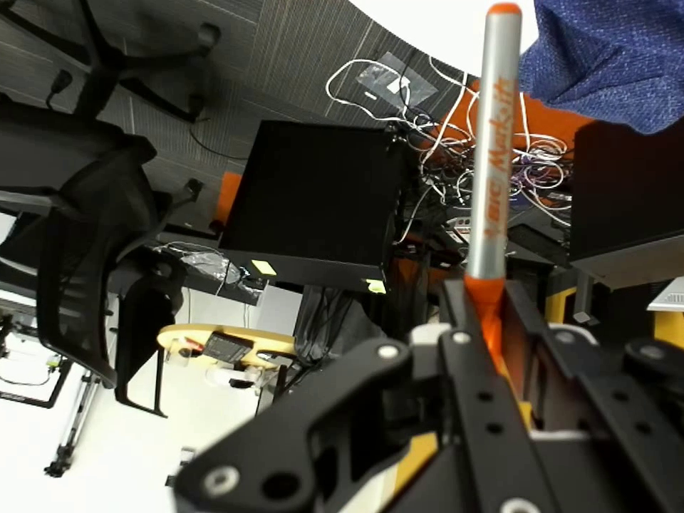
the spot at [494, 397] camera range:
9.5 centimeters
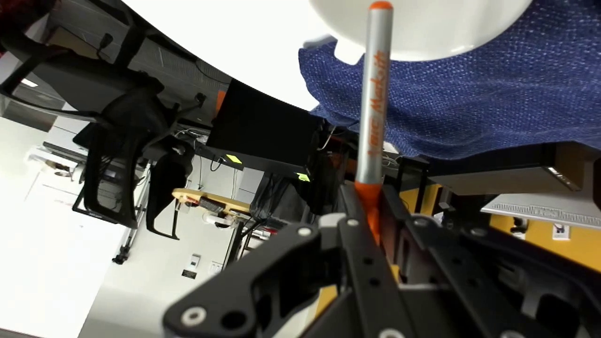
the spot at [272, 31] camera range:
33.1 centimeters
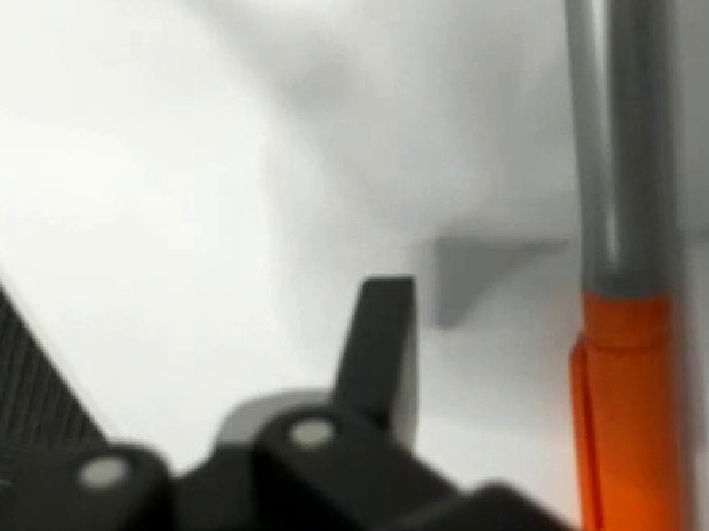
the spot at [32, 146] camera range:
16.7 centimeters
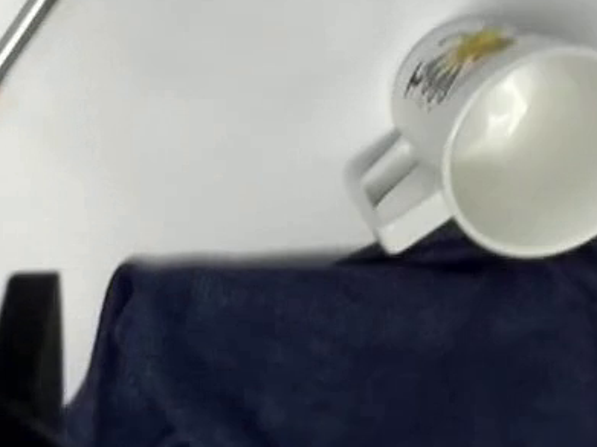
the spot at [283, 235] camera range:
57.2 centimeters
